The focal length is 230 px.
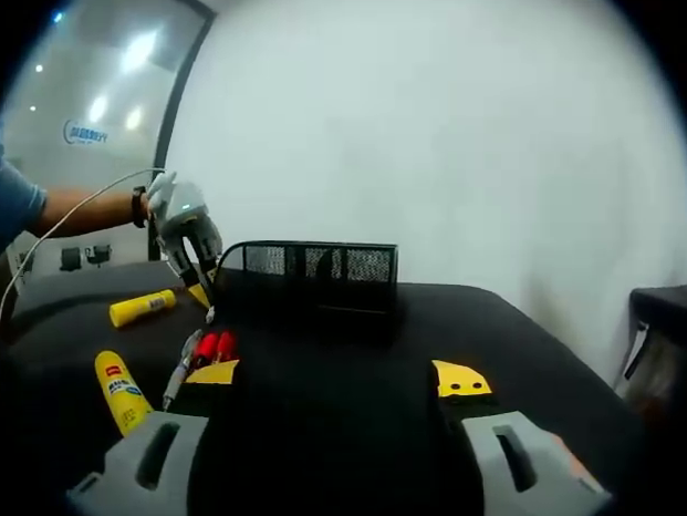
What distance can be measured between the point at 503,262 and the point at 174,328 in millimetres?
645

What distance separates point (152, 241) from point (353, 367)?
1.066 metres

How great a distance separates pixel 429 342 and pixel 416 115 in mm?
536

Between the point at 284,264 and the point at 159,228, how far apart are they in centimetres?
18.3

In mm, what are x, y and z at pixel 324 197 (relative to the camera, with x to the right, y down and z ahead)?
(-48, -155, 585)

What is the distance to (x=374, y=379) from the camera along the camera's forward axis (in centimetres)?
16.5

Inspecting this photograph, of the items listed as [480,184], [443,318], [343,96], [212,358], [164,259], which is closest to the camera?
[212,358]

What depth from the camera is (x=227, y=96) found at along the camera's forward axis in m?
0.649

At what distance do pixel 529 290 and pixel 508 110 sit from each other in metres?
0.474

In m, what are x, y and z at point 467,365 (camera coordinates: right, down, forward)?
(0.110, 0.096, 0.171)

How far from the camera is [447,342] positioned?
22.2cm

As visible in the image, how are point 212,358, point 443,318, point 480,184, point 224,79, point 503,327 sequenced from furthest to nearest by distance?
point 224,79
point 480,184
point 443,318
point 503,327
point 212,358

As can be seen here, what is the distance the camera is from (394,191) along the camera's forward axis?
536mm

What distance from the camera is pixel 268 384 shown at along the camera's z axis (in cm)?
15.0

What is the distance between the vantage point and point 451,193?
49.6 centimetres

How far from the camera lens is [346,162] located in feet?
1.839

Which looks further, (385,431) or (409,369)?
(409,369)

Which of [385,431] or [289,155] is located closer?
[385,431]

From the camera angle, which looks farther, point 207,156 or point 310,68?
point 207,156

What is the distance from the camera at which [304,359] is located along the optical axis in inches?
7.62

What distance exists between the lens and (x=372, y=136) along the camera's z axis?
1.757 feet

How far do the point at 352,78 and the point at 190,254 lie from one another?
2.705 feet

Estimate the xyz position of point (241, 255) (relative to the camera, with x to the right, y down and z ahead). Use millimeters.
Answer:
(-146, -4, 315)
